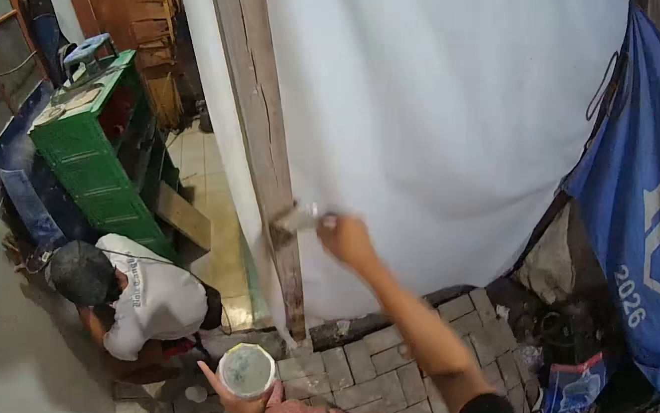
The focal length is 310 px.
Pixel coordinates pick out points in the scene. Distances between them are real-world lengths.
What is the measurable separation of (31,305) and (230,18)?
44.84 inches

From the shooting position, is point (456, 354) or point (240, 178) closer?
point (456, 354)

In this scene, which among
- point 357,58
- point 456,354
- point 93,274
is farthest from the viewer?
point 93,274

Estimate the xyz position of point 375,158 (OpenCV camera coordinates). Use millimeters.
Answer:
(102, -102, 661)

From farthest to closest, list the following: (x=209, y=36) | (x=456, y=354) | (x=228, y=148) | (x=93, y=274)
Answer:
(x=93, y=274), (x=228, y=148), (x=456, y=354), (x=209, y=36)

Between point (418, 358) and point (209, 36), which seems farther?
point (418, 358)

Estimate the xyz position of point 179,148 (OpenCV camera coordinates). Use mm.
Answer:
(-1234, -482, 2284)

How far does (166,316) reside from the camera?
86.9 cm

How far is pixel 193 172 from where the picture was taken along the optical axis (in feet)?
6.892

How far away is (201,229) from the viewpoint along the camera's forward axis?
171.7 centimetres

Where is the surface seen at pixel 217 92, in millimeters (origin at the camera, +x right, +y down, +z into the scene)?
(-152, -157, 381)

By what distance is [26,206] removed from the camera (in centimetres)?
63.3

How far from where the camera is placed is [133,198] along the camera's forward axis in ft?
3.872

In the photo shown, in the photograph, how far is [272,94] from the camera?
16.26 inches

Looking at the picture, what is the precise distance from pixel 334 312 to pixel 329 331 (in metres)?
0.103

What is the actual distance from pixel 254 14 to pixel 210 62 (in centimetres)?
8.9

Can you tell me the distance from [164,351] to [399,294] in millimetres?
1100

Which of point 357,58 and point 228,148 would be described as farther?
point 357,58

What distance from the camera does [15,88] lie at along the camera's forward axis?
698mm

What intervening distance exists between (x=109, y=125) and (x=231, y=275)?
1024mm

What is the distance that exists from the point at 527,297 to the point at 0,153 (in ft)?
8.857

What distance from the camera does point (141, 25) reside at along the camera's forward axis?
1.686 meters

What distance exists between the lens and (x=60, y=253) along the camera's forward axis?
556 millimetres
